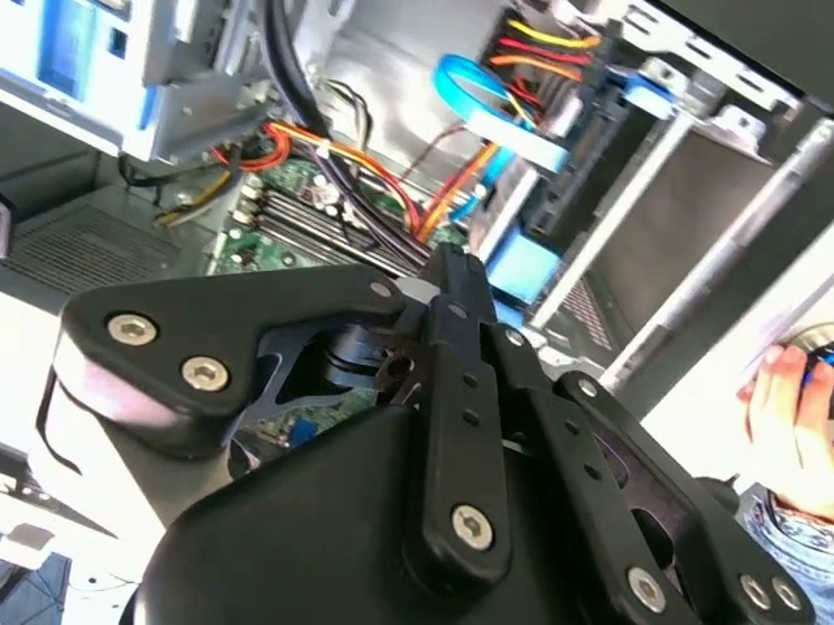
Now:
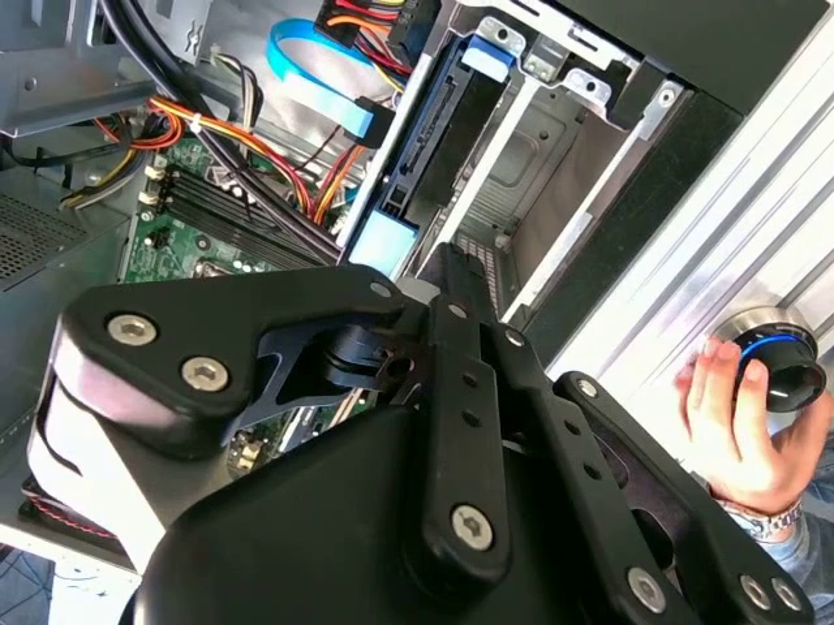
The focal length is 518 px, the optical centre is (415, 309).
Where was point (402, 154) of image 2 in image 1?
[551, 183]
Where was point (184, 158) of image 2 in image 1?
[277, 178]
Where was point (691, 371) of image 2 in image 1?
[755, 381]
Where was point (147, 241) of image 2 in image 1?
[236, 258]
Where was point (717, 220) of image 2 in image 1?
hidden
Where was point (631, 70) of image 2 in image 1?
[791, 109]
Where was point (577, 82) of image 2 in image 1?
[730, 118]
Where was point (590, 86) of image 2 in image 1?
[742, 122]
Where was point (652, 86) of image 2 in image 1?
[809, 123]
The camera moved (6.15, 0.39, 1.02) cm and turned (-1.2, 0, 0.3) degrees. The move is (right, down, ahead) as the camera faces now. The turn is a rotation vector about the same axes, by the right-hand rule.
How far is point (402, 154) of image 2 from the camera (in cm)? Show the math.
Match in image 1: (551, 183)
Lens distortion: small
Without the rotation = (551, 183) rotated by (1.2, 0, -0.3) degrees = (551, 171)
Shift in x = 551 - 402 = 149 px
Pixels from centre = 551 - 415 = 136 px
Depth = (focal length * move right - pixels from centre * move ahead) / shift = (518 * 6.15 - 136 * 1.02) / 149 = (3185.7 - 138.72) / 149 = 3046.98 / 149 = 20.4 cm
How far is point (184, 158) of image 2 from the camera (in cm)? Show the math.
Match in image 1: (277, 178)
Lens distortion: small
Without the rotation = (277, 178) rotated by (1.2, 0, -0.3) degrees = (276, 167)
Shift in x = 276 - 184 = 92 px
Pixels from centre = 276 - 415 = -139 px
Depth = (focal length * move right - pixels from centre * move ahead) / shift = (518 * 6.15 - (-139) * 1.02) / 92 = (3185.7 - (-141.78)) / 92 = 3327.48 / 92 = 36.2 cm
